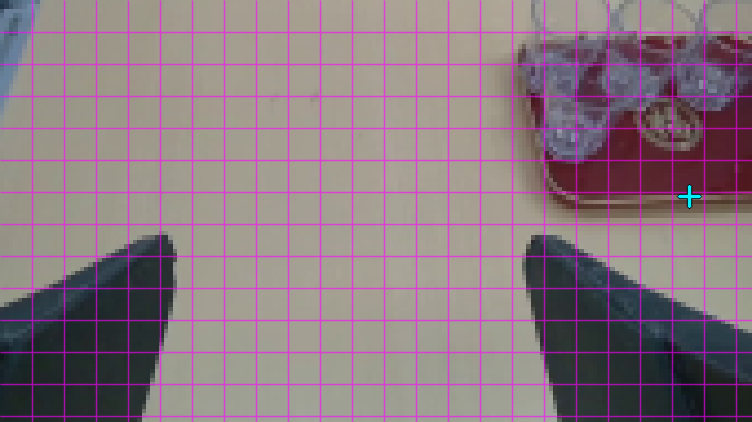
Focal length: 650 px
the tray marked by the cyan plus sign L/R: right
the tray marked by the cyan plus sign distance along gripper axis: 20.8 centimeters
